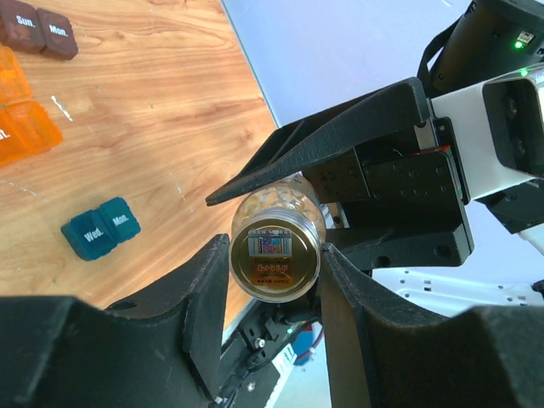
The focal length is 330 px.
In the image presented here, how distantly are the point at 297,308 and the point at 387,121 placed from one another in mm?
353

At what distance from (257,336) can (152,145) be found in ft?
0.90

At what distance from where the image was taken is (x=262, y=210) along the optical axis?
5.78 inches

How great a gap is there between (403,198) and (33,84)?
0.33 m

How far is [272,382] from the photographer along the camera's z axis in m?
0.44

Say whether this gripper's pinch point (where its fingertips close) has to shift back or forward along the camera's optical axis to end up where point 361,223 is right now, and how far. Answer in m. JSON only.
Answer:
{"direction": "forward", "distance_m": 0.071}

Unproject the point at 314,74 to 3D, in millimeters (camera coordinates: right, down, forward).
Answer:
(75, -265, 662)

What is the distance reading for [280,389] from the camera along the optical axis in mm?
453

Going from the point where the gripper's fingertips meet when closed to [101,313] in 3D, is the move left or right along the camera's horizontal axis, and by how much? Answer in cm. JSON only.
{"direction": "left", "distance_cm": 1.7}

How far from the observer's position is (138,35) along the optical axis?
0.41 metres

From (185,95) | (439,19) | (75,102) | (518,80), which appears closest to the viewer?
(518,80)

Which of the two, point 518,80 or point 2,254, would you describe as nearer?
point 518,80

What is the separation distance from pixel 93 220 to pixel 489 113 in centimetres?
29.7

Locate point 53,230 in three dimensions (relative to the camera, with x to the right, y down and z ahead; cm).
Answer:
(-19.1, 2.0, 27.9)

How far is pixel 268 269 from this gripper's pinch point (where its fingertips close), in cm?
1.3

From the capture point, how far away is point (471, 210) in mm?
627

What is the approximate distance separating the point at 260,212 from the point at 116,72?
0.33 metres

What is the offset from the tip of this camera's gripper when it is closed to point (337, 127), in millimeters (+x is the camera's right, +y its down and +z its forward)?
(31, -59, 19)

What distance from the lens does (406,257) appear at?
0.18 meters

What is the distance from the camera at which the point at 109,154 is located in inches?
13.41

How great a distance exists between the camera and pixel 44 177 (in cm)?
28.5

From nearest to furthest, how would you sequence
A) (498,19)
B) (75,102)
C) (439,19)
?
(498,19) < (75,102) < (439,19)

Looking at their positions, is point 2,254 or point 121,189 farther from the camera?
point 121,189

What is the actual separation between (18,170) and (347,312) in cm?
30.7

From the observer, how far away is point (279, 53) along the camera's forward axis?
2.219 ft

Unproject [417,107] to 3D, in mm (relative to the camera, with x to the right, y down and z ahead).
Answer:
(65, -46, 152)

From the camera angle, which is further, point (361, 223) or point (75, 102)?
point (75, 102)
